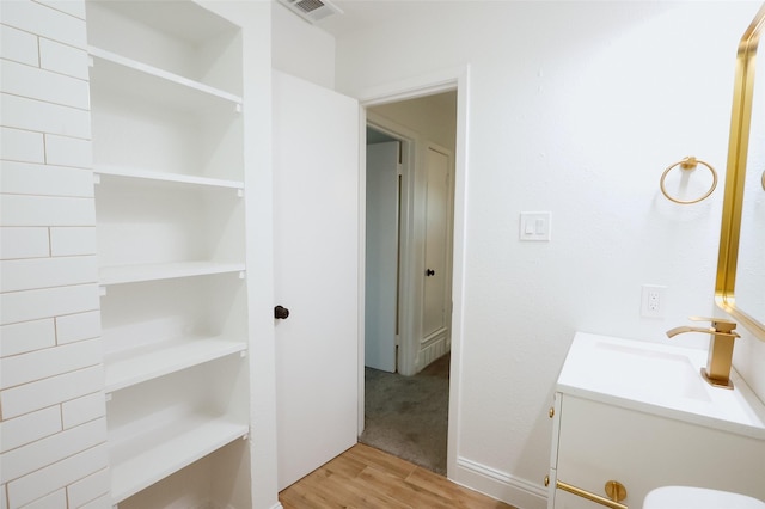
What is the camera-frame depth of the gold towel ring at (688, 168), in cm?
126.2
